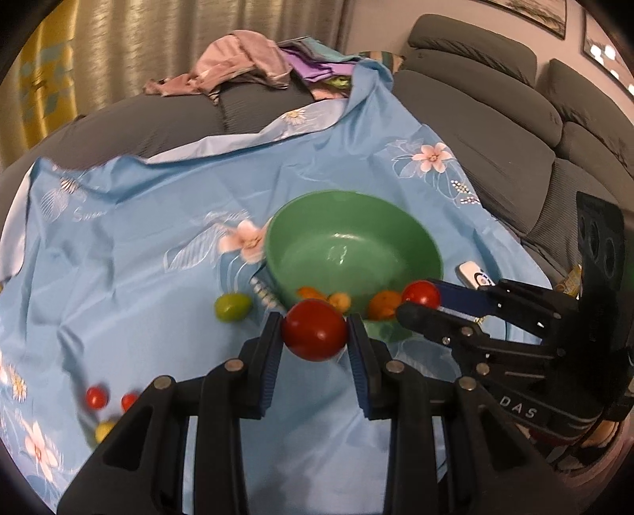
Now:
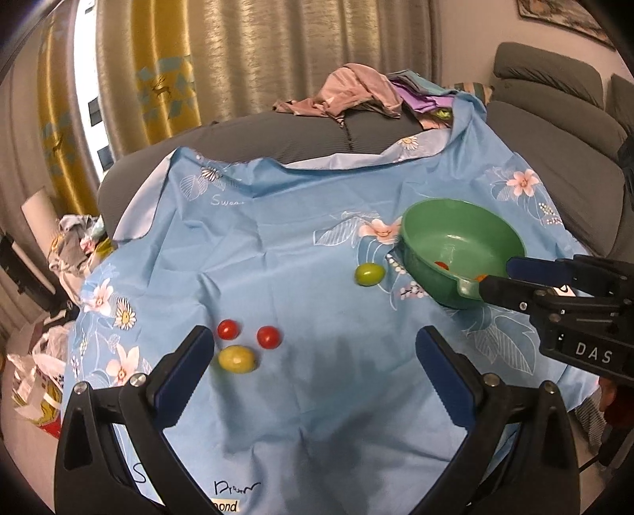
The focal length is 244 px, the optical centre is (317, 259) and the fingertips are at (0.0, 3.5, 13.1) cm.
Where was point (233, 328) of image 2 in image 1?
[101, 395]
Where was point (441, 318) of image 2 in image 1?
[325, 369]
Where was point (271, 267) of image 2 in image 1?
[124, 307]
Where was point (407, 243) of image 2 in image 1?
[270, 266]
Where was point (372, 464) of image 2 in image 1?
out of view
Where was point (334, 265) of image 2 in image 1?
[193, 295]
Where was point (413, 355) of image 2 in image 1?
[298, 421]
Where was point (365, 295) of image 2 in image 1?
[232, 336]
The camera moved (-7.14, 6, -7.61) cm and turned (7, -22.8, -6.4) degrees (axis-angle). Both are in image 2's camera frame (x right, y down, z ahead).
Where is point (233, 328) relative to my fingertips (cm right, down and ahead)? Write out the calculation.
In image 1: (101, 395)
Lens distortion: too large to triangulate
Depth by eye: about 29.0 cm
Right of the camera: about -10.7 cm
Down from the camera: about 8.9 cm
Offset = (right, down, depth) - fingertips = (-10.7, 8.9, 29.0) - (0.0, 3.5, 13.1) = (-10.7, 5.4, 15.9) cm
Would the fingertips close on that exact spot? no
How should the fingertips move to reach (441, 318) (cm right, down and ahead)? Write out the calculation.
In image 1: (325, 369)
Lens distortion: noticeable, but triangulation still works here
Without the rotation = (325, 369) rotated by (-7, 22.8, 6.4) degrees = (416, 426)
Parallax in y = 426 - 318 = 108 px
Pixels from centre = 426 - 259 = 167 px
Depth = (focal length * move down - pixels from centre * move ahead) / parallax = (244 * 6 - 167 * (-7.61)) / 108 = (1464 - (-1270.87)) / 108 = 2734.87 / 108 = 25.3 cm
Right of the camera: about 14.5 cm
Down from the camera: about 6.9 cm
Offset = (right, down, depth) - fingertips = (14.5, 6.9, 25.3) - (0.0, 3.5, 13.1) = (14.5, 3.4, 12.2) cm
Would the fingertips close on that exact spot? no
